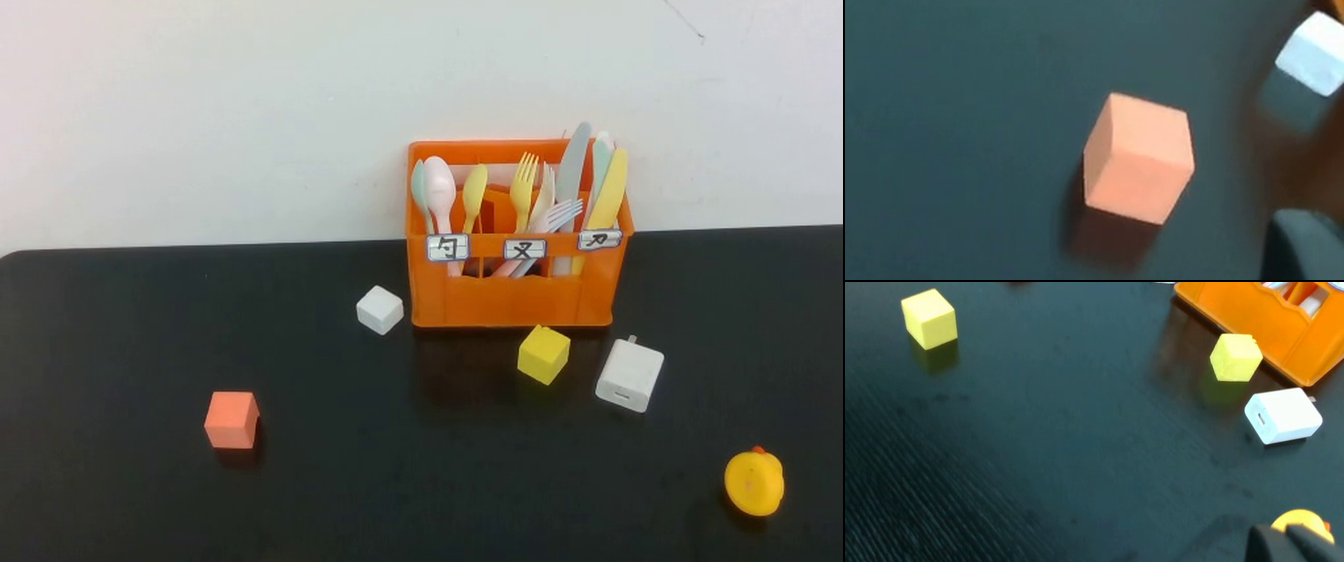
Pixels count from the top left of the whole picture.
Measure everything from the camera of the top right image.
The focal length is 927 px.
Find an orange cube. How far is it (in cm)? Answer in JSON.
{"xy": [1138, 158], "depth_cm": 38.9}
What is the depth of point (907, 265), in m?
0.356
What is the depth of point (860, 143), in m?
0.403
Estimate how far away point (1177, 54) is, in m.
0.529
